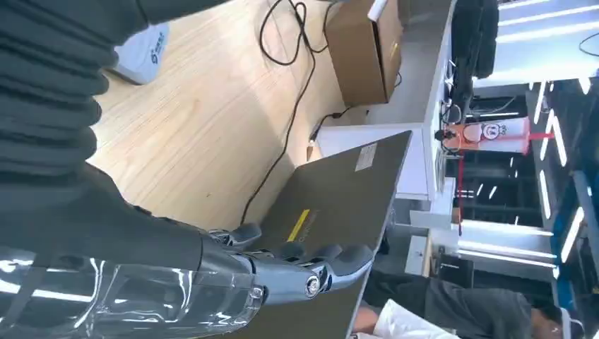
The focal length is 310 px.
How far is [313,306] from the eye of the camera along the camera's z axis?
316 mm

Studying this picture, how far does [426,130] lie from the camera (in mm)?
545

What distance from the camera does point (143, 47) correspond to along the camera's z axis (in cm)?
29.5
